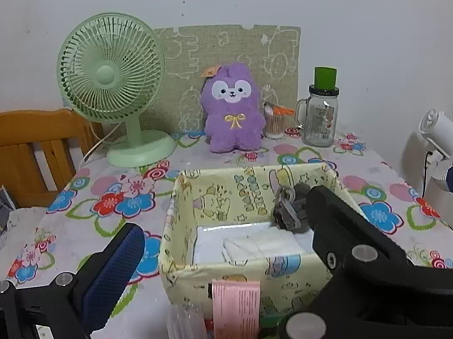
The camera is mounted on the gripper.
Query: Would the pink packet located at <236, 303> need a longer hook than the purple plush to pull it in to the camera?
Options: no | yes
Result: no
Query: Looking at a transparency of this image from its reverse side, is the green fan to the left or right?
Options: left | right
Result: right
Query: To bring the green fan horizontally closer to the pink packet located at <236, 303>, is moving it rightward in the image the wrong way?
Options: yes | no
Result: no
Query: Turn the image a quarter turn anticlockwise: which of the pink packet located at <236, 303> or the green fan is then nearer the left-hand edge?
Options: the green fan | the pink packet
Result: the green fan
